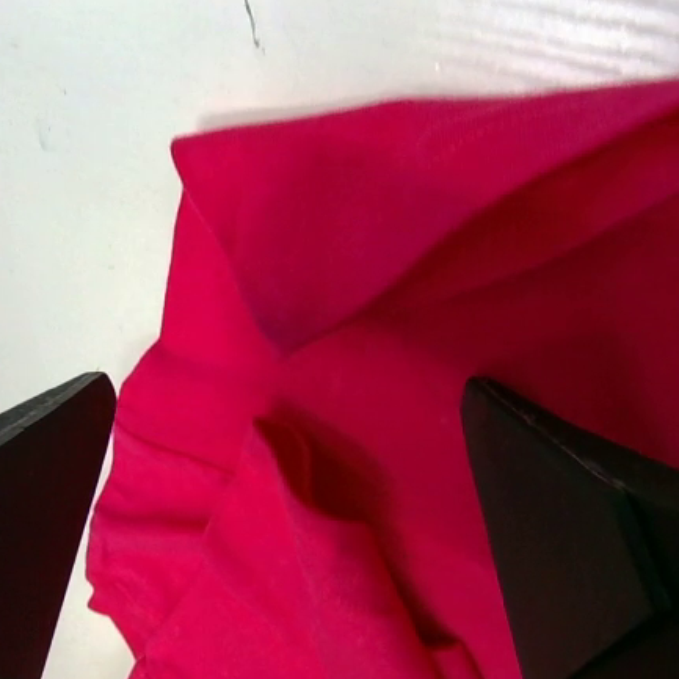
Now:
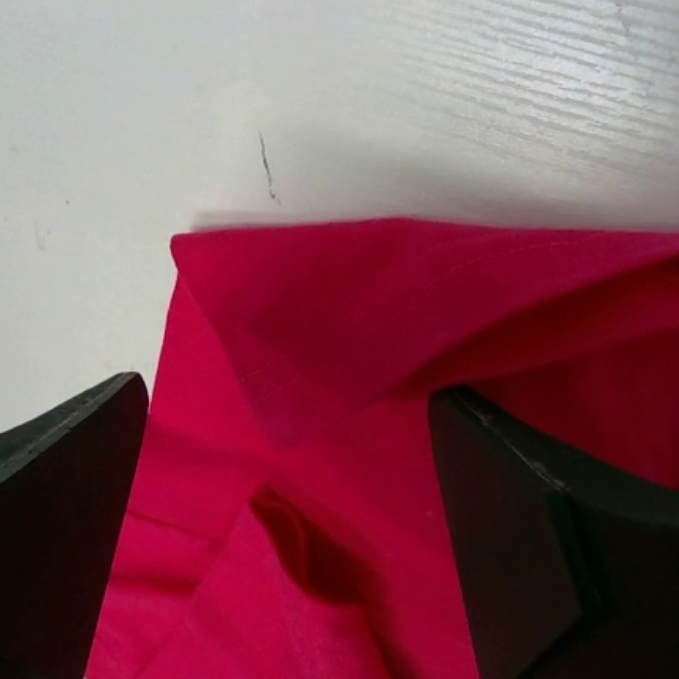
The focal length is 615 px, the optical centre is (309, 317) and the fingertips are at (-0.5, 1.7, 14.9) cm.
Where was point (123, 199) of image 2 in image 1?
[119, 82]
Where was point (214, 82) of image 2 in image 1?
out of view
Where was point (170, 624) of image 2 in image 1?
[191, 564]
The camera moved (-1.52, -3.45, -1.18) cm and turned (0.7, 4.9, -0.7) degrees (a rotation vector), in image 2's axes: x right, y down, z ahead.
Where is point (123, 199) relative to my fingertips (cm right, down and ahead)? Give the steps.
Match in image 1: (119, 82)
Lens distortion: small
With the camera's turn undone = (119, 82) rotated by (-0.7, -4.9, 0.7) degrees = (64, 81)
Disparity in y = 81 - 199 = -118 px
Pixels from centre = 81 - 317 = -236 px
Depth = (focal length × move down - pixels from centre × move ahead) / disparity = (615 × (-3.45) - (-236) × (-1.18)) / (-118) = (-2121.75 - 278.48) / (-118) = -2400.23 / (-118) = 20.3 cm
Right of the camera = (x - centre x) × depth / focal length = (123 - 309) × 20.3 / 615 = -6.1 cm
Down from the camera = (y - centre y) × depth / focal length = (199 - 317) × 20.3 / 615 = -3.9 cm
From the fingertips = (right, down, depth) - fingertips = (-6.1, -3.9, 20.3) - (-0.5, 1.7, 14.9) = (-5.6, -5.6, 5.4) cm
Between the fingers? no
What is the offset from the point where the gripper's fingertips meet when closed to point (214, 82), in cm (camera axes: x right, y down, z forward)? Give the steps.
Match in image 1: out of view, so can't triangulate
Depth by eye ≈ 16.2 cm
Right of the camera = (x - centre x) × depth / focal length = (214 - 309) × 16.2 / 615 = -2.5 cm
Down from the camera = (y - centre y) × depth / focal length = (82 - 317) × 16.2 / 615 = -6.2 cm
From the fingertips = (right, down, depth) - fingertips = (-2.5, -6.2, 16.2) - (-0.5, 1.7, 14.9) = (-2.0, -7.9, 1.3) cm
Between the fingers? no
